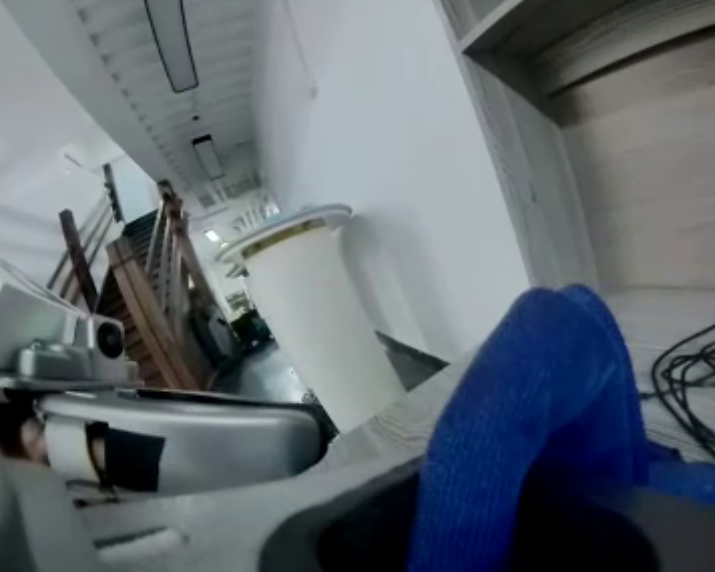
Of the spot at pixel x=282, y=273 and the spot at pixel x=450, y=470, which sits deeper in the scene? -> the spot at pixel x=282, y=273
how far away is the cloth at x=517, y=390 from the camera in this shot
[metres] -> 0.068 metres
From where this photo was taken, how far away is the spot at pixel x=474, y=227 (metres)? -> 0.640 metres
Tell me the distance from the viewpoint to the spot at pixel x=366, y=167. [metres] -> 1.055 metres
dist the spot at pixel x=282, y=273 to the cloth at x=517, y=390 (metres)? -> 0.897 metres
